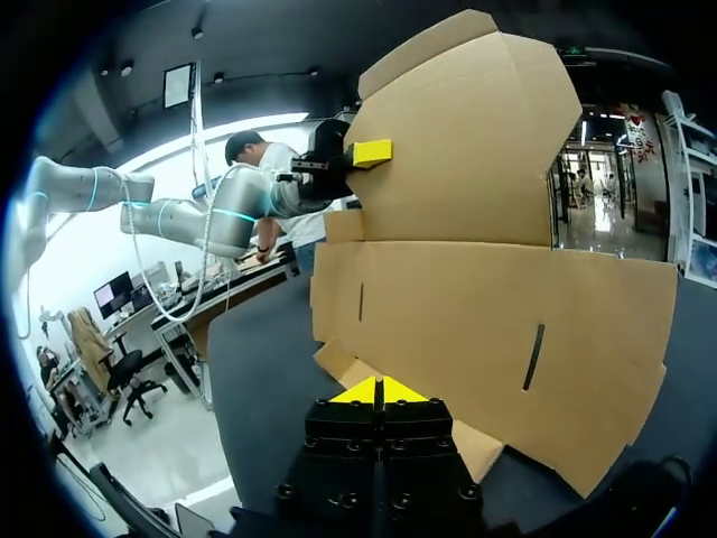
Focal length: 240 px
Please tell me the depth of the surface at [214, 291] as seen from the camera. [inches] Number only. 43.2
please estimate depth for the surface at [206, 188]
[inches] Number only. 38.4
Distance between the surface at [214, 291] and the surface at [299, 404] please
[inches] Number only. 47.0
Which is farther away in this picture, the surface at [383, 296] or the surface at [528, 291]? surface at [383, 296]
